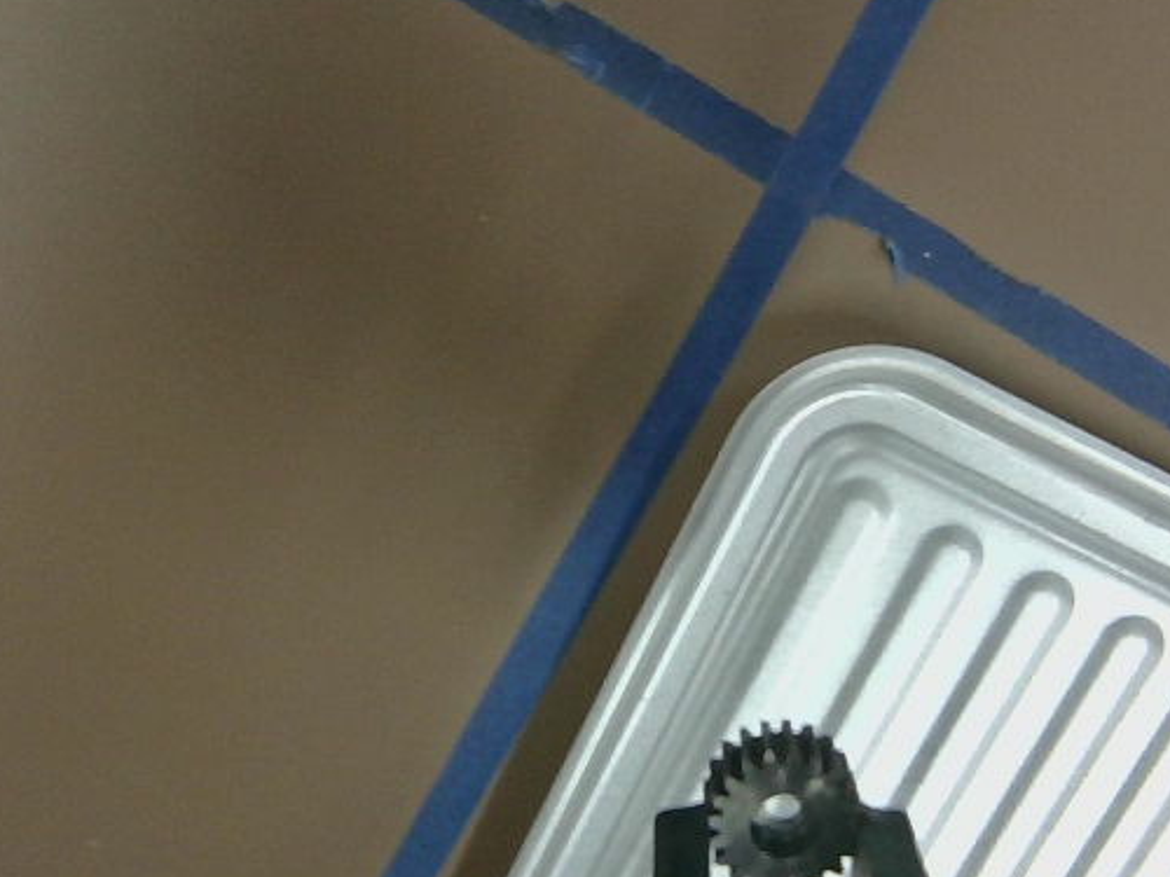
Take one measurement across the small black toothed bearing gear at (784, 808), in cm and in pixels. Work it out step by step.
Physical span ≈ 2.3 cm
Edges: (707, 808), (859, 808)
Span in the image = 859 - 707 = 152 px
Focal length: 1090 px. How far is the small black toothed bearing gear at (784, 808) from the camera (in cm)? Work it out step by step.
Depth = focal length * physical span / span in the image = 1090 * 2.3 / 152 = 16.5 cm
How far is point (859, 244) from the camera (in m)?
0.200
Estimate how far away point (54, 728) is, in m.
0.219
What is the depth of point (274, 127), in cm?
19.6
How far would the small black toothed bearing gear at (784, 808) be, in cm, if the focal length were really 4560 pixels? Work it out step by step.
Depth = focal length * physical span / span in the image = 4560 * 2.3 / 152 = 69.0 cm
